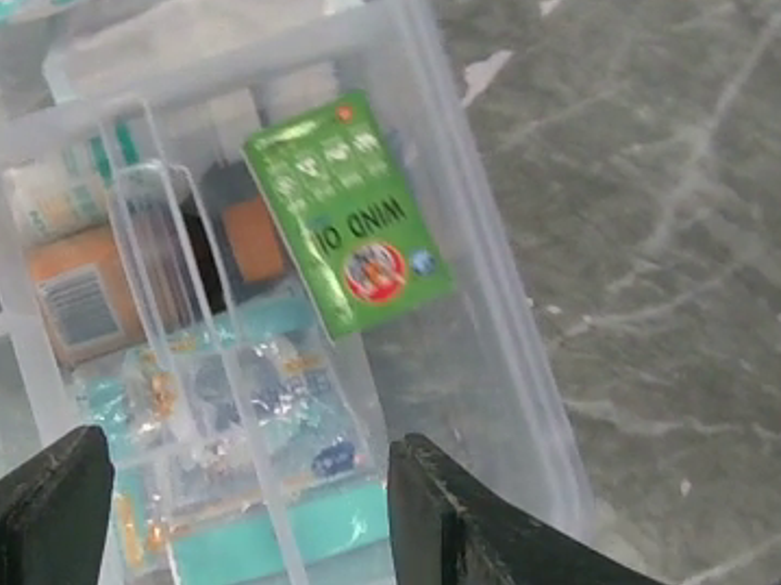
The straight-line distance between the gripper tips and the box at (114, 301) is 16.3 cm.
